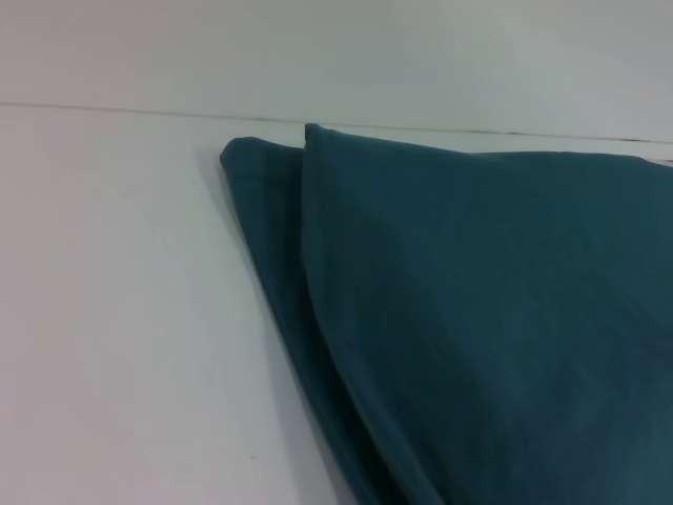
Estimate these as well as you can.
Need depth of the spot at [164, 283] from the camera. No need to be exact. 25 centimeters
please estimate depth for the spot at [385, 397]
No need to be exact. 24 centimeters
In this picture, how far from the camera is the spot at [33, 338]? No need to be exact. 21 centimeters
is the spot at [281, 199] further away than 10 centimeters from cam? yes
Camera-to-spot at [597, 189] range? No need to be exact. 38 centimeters
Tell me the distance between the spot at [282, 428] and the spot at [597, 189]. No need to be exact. 26 centimeters
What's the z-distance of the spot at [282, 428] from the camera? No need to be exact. 22 centimeters
